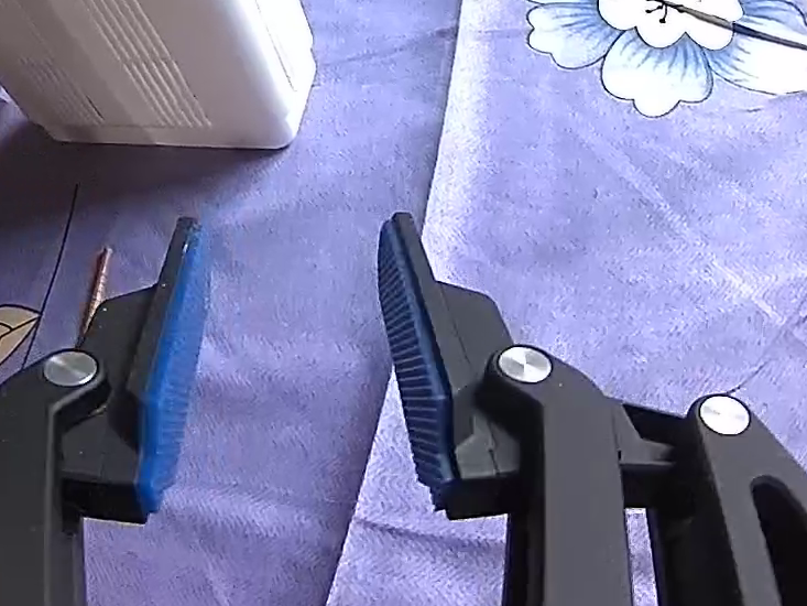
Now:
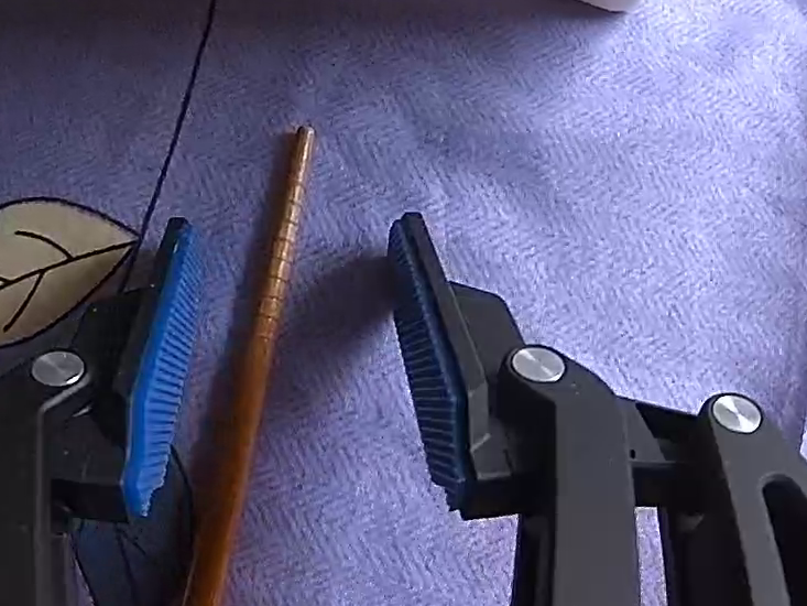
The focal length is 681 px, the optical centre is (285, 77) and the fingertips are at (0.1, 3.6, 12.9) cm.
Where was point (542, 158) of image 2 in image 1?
[225, 240]
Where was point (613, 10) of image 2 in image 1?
[277, 148]
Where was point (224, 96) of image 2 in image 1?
[78, 241]
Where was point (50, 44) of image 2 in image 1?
[1, 236]
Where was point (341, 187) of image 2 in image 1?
[126, 274]
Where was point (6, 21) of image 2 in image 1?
out of view
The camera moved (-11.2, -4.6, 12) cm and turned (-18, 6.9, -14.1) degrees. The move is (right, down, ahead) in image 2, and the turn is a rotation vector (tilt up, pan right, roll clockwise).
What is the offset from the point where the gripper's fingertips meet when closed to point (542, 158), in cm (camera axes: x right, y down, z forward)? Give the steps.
Match in image 1: (225, 240)
Lens distortion: small
Without the rotation = (225, 240) rotated by (18, -6.9, 14.1) degrees = (132, -4)
Disparity in x = 132 - 542 = -410 px
Pixels from centre = 132 - 285 = -153 px
Depth = (focal length * move right - pixels from centre * move ahead) / disparity = (681 * (-11.2) - (-153) * 12) / (-410) = (-7627.2 - (-1836)) / (-410) = -5791.2 / (-410) = 14.1 cm
Right of the camera ≈ 5.6 cm
Down from the camera ≈ 1.8 cm
Offset = (right, down, depth) - fingertips = (5.6, 1.8, 14.1) - (0.1, 3.6, 12.9) = (5.5, -1.8, 1.2) cm
Would the fingertips close on that exact spot? no
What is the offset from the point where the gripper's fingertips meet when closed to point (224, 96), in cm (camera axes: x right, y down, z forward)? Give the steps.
Match in image 1: (78, 241)
Lens distortion: too large to triangulate
Estimated depth ≈ 14.6 cm
Right of the camera = (x - centre x) * depth / focal length = (224 - 285) * 14.6 / 681 = -1.3 cm
Down from the camera = (y - centre y) * depth / focal length = (96 - 77) * 14.6 / 681 = 0.4 cm
Offset = (right, down, depth) - fingertips = (-1.3, 0.4, 14.6) - (0.1, 3.6, 12.9) = (-1.4, -3.2, 1.7) cm
Would the fingertips close on that exact spot? no
